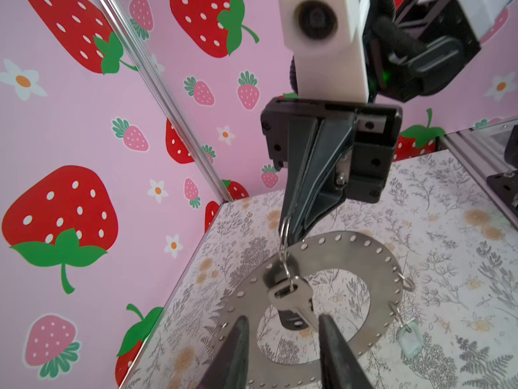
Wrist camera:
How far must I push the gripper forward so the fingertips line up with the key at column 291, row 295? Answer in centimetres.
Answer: 2.4 centimeters
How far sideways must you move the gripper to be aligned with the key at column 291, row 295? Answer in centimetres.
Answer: 0.5 centimeters right
